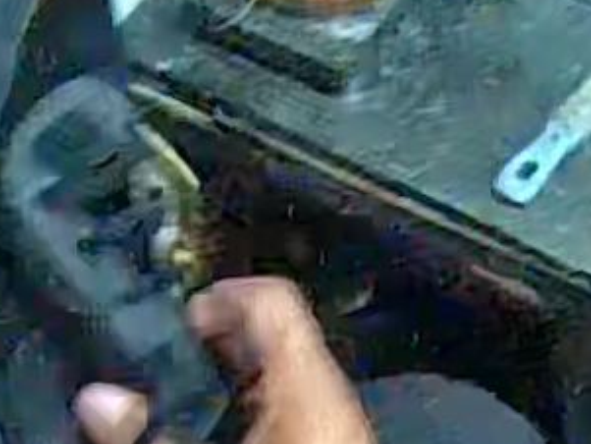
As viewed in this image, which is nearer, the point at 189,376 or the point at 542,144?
the point at 189,376

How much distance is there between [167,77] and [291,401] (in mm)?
230

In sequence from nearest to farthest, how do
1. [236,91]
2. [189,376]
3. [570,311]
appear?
[189,376] → [570,311] → [236,91]

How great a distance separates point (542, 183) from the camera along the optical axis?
20.13 inches

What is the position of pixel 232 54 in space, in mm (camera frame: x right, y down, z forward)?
(-29, -78, 551)

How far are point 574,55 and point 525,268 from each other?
0.400ft

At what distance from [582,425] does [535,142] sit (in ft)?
0.39

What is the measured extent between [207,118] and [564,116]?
0.16 metres

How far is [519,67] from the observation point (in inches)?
22.36

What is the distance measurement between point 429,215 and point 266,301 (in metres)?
0.15

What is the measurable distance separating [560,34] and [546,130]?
80 mm

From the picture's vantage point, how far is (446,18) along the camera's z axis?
1.926 ft

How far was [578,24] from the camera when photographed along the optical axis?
1.909ft

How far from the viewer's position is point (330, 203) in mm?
545

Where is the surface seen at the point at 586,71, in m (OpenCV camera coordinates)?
(0.135, -0.070, 0.563)

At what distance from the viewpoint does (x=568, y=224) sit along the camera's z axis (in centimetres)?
50.5

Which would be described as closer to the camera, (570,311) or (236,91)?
(570,311)

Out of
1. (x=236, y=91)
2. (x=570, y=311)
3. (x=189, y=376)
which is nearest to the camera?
(x=189, y=376)

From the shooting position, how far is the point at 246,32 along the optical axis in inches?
21.57

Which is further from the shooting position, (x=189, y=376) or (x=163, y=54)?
(x=163, y=54)

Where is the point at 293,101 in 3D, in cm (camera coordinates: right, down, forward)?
(-0.1, -5.6, 54.5)

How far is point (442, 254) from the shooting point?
1.720 ft

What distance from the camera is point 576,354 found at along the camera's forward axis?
1.646 ft
